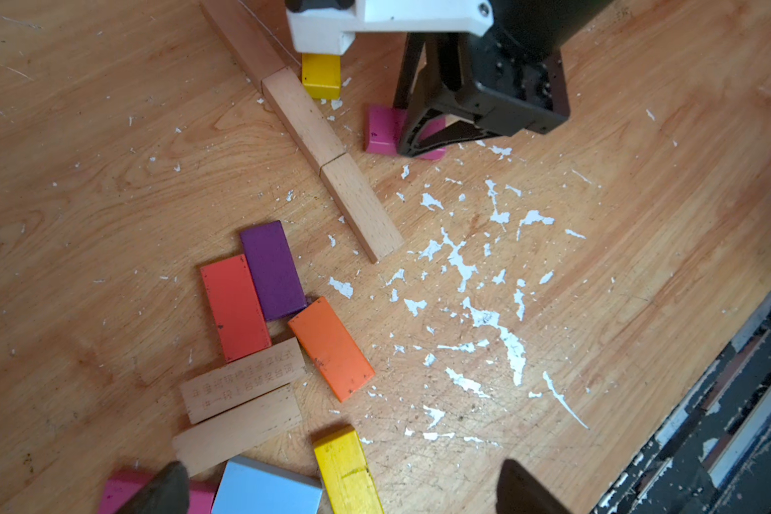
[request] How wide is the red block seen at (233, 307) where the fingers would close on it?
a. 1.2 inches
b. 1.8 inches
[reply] a. 1.2 inches
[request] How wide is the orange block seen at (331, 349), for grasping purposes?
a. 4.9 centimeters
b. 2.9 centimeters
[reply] b. 2.9 centimeters
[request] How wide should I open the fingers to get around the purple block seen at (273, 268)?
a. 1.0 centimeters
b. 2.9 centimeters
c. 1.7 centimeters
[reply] b. 2.9 centimeters
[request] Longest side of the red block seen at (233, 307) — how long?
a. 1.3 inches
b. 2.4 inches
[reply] b. 2.4 inches
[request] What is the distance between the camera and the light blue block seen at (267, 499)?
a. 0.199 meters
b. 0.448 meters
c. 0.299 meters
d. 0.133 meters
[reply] a. 0.199 meters
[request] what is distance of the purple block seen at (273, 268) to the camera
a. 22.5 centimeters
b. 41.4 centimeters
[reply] a. 22.5 centimeters
